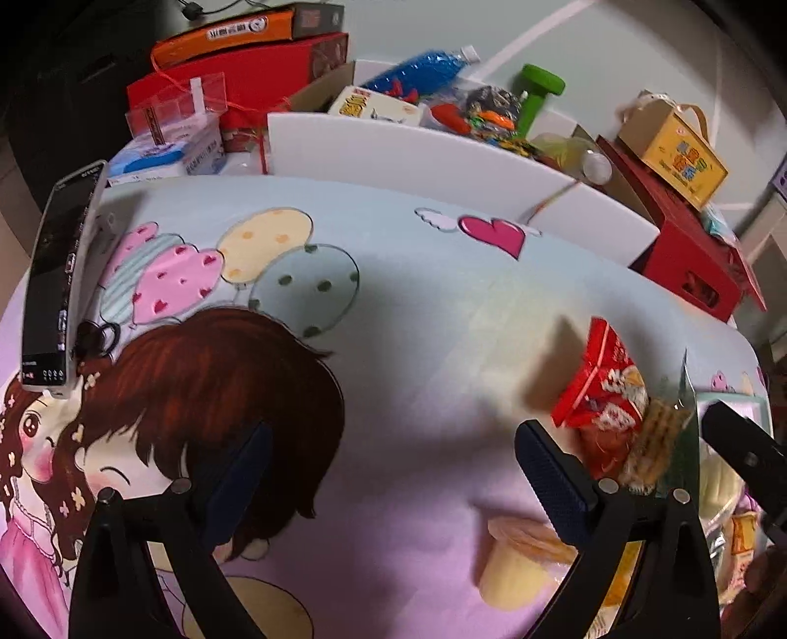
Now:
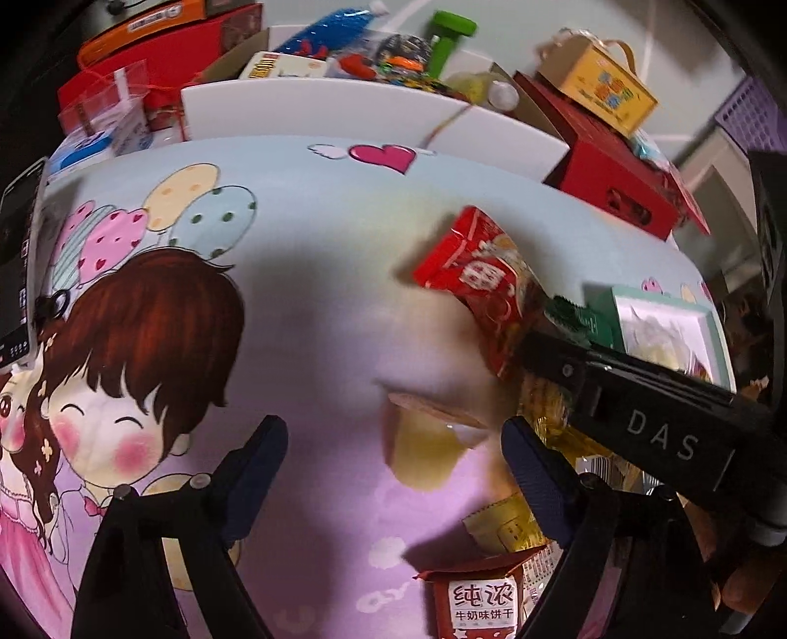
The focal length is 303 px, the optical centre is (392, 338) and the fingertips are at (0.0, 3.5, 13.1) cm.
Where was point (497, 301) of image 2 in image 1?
[614, 437]
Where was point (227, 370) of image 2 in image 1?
[317, 477]
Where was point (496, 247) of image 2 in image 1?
[624, 382]
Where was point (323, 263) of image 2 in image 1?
[437, 365]
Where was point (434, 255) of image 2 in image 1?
[569, 386]
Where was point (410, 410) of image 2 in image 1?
[505, 544]
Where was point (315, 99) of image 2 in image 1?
[418, 153]
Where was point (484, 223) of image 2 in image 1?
[614, 347]
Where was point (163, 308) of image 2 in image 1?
[241, 389]
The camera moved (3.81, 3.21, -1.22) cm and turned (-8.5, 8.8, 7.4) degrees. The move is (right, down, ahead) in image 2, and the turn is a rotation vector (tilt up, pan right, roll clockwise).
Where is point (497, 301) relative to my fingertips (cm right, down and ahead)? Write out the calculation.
Match in image 1: (614, 437)
Lens distortion: too large to triangulate
Depth ≈ 14.7 cm
Right of the camera ≈ 5.3 cm
Down from the camera ≈ -1.9 cm
Offset = (right, down, depth) − fingertips = (5.3, -1.9, 14.7) − (0.0, 3.5, 13.1) = (5.3, -5.4, 1.6) cm
Would closing now pinch that exact spot? no
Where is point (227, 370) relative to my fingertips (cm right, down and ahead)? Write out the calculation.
Match in image 1: (317, 477)
Lens distortion: too large to triangulate
Depth ≈ 13.2 cm
Right of the camera ≈ -8.1 cm
Down from the camera ≈ 1.6 cm
Offset = (right, down, depth) − fingertips = (-8.1, 1.6, 13.2) − (0.0, 3.5, 13.1) = (-8.1, -1.9, 0.1) cm
Would closing now pinch that exact spot? no
